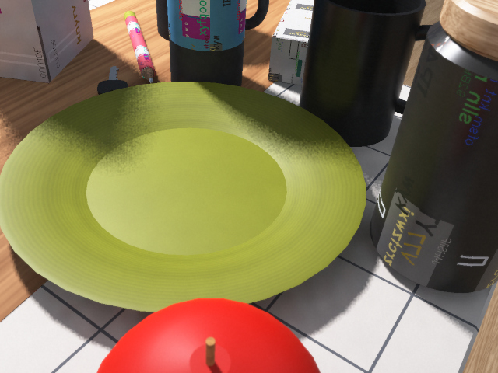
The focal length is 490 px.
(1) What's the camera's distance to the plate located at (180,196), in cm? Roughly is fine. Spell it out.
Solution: Thirty centimetres.
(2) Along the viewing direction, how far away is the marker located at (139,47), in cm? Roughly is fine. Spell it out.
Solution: Forty-three centimetres.
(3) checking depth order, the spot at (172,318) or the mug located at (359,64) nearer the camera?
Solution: The spot at (172,318).
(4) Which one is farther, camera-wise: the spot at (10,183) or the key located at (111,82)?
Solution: The key located at (111,82).
